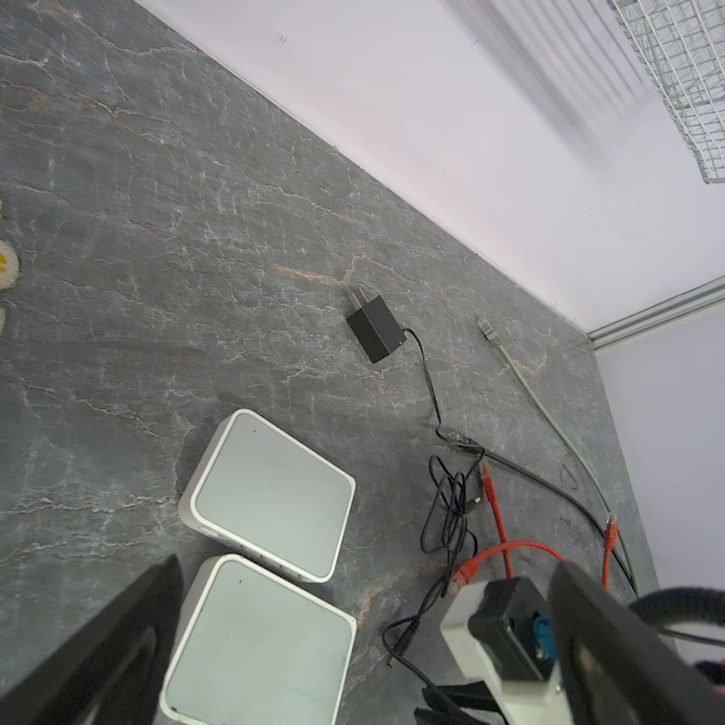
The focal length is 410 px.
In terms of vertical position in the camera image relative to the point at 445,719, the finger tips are further up.
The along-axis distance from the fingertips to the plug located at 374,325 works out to 0.281 m.
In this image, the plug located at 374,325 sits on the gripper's right.
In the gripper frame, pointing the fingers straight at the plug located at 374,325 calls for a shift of 0.022 m right and 0.055 m down.
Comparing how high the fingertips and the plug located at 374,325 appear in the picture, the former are lower.
